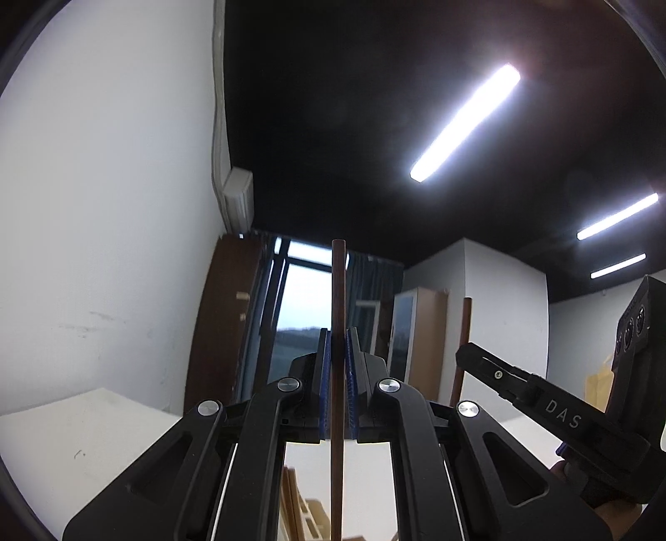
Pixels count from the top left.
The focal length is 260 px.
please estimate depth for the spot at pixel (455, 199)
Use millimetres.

2056 millimetres

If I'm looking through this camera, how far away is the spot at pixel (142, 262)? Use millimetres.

938 millimetres

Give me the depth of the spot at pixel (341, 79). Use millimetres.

1205 millimetres

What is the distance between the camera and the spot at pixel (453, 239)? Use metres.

2.601 metres

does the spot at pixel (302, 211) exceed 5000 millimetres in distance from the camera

No

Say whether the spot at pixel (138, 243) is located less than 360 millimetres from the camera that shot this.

No

